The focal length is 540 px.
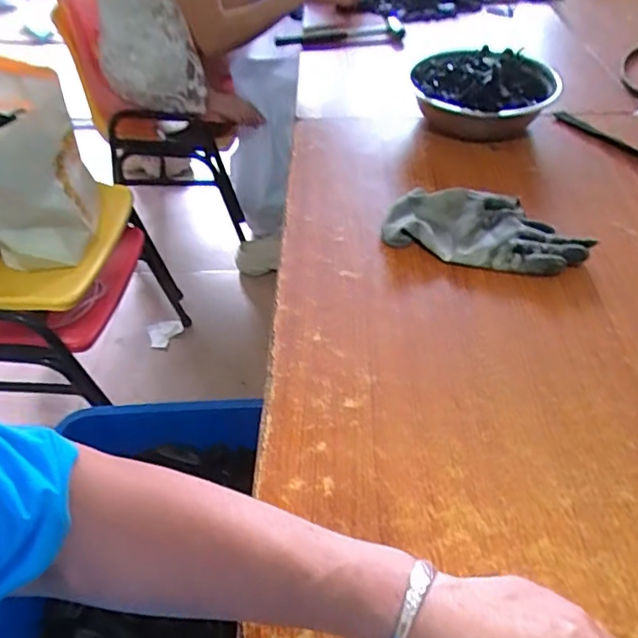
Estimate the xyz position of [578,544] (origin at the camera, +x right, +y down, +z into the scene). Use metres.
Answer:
(0.174, 0.151, 0.361)

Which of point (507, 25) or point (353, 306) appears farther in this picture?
point (507, 25)

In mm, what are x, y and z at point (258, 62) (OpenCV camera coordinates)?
(-137, -585, 1231)

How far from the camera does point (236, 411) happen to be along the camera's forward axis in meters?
0.79

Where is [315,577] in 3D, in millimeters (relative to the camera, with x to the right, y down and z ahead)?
(-2, 131, 272)

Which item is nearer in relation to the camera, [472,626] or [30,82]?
[472,626]

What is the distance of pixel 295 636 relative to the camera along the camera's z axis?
327 millimetres

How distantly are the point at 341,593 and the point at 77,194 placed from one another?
78.8cm

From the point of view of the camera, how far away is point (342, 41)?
100.8 centimetres

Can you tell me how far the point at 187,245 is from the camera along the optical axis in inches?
60.27

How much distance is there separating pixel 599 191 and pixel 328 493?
19.60 inches

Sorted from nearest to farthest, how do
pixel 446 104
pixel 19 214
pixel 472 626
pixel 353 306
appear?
pixel 472 626 < pixel 353 306 < pixel 446 104 < pixel 19 214

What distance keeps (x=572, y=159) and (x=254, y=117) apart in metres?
0.84

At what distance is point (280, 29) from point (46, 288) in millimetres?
783

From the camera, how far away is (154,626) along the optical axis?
26.63 inches

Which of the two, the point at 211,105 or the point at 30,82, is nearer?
the point at 30,82

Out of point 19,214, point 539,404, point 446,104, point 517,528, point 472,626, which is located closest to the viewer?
point 472,626

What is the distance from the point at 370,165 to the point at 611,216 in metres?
0.29

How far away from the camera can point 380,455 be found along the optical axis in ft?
1.35

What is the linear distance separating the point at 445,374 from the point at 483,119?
1.331 ft

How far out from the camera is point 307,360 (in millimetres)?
475

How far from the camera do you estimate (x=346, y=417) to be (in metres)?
0.43

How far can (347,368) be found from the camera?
1.536 ft
